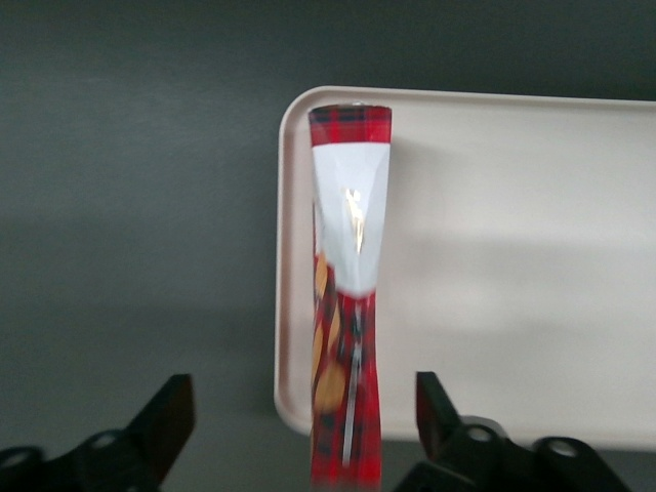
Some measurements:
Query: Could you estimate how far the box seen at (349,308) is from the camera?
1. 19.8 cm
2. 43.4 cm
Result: 1.
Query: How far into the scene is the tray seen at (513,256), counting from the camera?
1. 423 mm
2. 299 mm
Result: 2.
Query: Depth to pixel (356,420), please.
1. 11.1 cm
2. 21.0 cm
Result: 2.
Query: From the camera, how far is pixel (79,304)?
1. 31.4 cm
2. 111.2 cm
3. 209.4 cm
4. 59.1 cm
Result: 1.
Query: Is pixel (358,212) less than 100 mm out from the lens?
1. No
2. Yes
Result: 1.
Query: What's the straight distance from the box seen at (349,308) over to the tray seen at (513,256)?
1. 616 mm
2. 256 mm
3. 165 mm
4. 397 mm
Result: 3.
